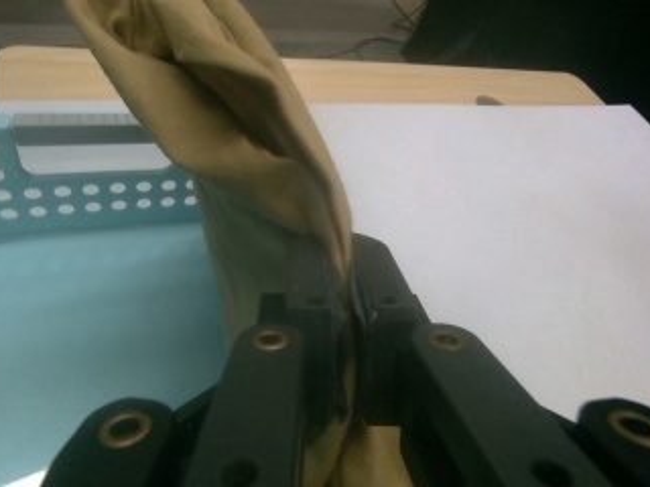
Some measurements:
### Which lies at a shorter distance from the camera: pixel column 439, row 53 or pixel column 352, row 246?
pixel column 352, row 246

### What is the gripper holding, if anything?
The gripper is holding a piece of fabric.

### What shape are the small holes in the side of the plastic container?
Round or oval

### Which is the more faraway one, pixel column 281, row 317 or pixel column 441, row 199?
pixel column 441, row 199

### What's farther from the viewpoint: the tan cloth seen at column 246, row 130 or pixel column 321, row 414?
the tan cloth seen at column 246, row 130

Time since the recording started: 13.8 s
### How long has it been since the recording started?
It has been 13.8 seconds since the recording started.

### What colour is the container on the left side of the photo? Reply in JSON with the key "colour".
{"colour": "light blue"}

